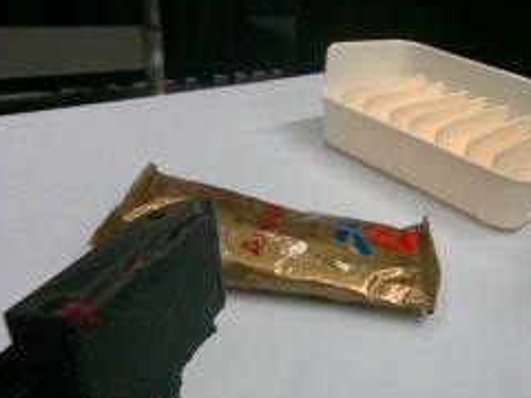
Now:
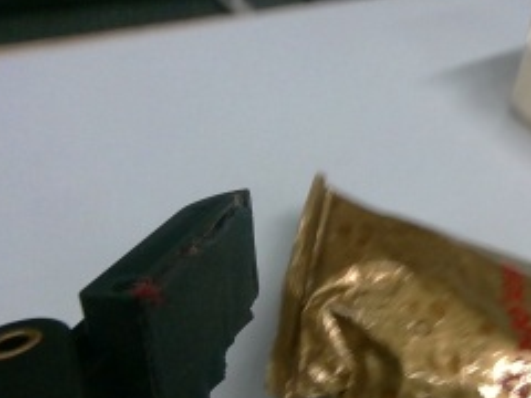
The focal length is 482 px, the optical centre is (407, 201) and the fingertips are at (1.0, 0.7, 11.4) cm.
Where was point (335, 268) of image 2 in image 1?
[149, 199]
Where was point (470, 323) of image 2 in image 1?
[230, 220]
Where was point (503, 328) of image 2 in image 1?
[251, 222]
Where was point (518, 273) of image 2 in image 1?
[281, 207]
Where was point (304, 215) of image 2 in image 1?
[136, 180]
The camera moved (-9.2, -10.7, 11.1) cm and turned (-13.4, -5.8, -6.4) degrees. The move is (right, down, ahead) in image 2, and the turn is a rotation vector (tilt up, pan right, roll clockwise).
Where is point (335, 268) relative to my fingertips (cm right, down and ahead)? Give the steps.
Match in image 1: (149, 199)
Lens distortion: small
With the camera's turn undone = (149, 199) rotated by (13.4, 5.8, 6.4) degrees = (209, 61)
Disparity in y = 61 − 268 = -207 px
Pixels from centre = 61 − 201 = -140 px
Depth = (focal length × move down − pixels from centre × move ahead) / disparity = (482 × (-10.7) − (-140) × 11.1) / (-207) = (-5157.4 − (-1554)) / (-207) = -3603.4 / (-207) = 17.4 cm
Right of the camera = (x − centre x) × depth / focal length = (335 − 407) × 17.4 / 482 = -2.6 cm
Down from the camera = (y − centre y) × depth / focal length = (268 − 201) × 17.4 / 482 = 2.4 cm
Offset = (right, down, depth) − fingertips = (-2.6, 2.4, 17.4) − (1.0, 0.7, 11.4) = (-3.6, 1.7, 6.0) cm
Between the fingers? no
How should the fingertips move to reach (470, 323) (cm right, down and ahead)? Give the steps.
Match in image 1: (230, 220)
Lens distortion: small
With the camera's turn undone = (230, 220) rotated by (13.4, 5.8, 6.4) degrees = (286, 90)
Disparity in y = 90 − 323 = -233 px
Pixels from centre = 90 − 201 = -111 px
Depth = (focal length × move down − pixels from centre × move ahead) / disparity = (482 × (-10.7) − (-111) × 11.1) / (-233) = (-5157.4 − (-1232.1)) / (-233) = -3925.3 / (-233) = 16.8 cm
Right of the camera = (x − centre x) × depth / focal length = (470 − 407) × 16.8 / 482 = 2.2 cm
Down from the camera = (y − centre y) × depth / focal length = (323 − 201) × 16.8 / 482 = 4.3 cm
Offset = (right, down, depth) − fingertips = (2.2, 4.3, 16.8) − (1.0, 0.7, 11.4) = (1.2, 3.6, 5.4) cm
Between the fingers? no
